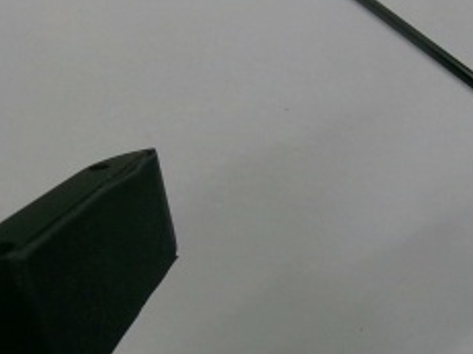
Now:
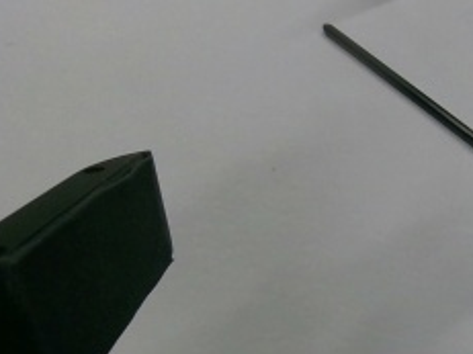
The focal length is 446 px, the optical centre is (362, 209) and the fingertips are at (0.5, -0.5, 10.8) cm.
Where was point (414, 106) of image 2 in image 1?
[426, 57]
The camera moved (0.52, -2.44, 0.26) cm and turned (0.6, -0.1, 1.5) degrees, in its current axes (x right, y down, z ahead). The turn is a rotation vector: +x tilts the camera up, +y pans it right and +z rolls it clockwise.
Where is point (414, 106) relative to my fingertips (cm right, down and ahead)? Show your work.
Match in image 1: (426, 57)
Lens distortion: small
With the camera's turn undone = (426, 57) rotated by (-0.6, 0.1, -1.5) degrees = (423, 61)
Parallax in y = 61 - 106 = -45 px
Pixels from centre = 61 - 209 = -148 px
Depth = (focal length * move down - pixels from centre * move ahead) / parallax = (446 * (-2.44) - (-148) * 0.26) / (-45) = (-1088.24 - (-38.48)) / (-45) = -1049.76 / (-45) = 23.3 cm
Right of the camera = (x - centre x) * depth / focal length = (414 - 362) * 23.3 / 446 = 2.7 cm
Down from the camera = (y - centre y) * depth / focal length = (106 - 209) * 23.3 / 446 = -5.4 cm
Offset = (right, down, depth) - fingertips = (2.7, -5.4, 23.3) - (0.5, -0.5, 10.8) = (2.2, -4.9, 12.5) cm
Between the fingers? no
